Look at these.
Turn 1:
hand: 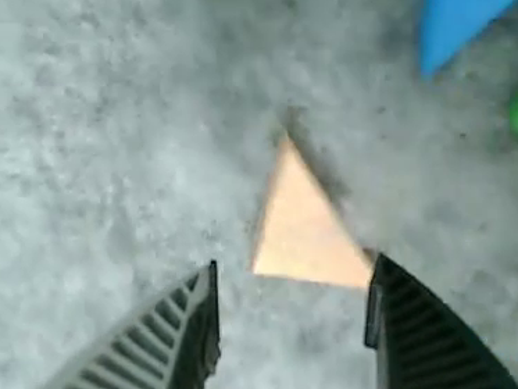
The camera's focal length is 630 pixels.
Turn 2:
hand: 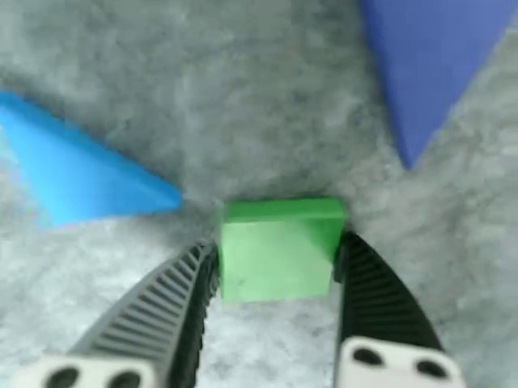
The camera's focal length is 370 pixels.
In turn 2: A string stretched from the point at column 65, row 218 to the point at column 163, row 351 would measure 4.7 centimeters.
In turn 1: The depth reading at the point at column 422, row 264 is 15.7 centimeters.
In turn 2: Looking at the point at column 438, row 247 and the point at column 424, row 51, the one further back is the point at column 438, row 247.
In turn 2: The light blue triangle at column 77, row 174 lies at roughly 9.4 centimeters from the camera.
